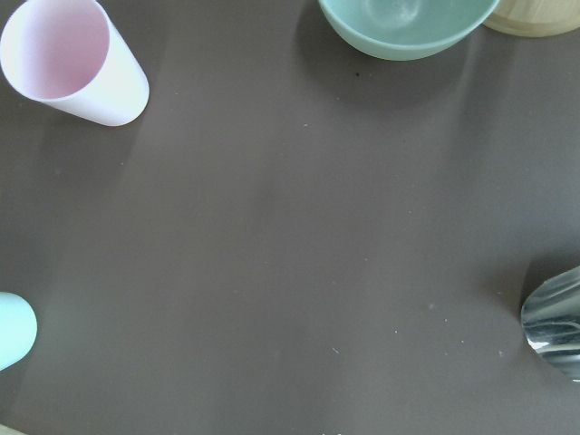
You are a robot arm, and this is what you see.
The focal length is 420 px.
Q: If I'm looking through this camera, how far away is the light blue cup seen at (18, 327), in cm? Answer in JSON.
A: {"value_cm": 31.0}
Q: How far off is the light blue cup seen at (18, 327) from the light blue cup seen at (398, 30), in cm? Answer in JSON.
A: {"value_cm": 36.8}
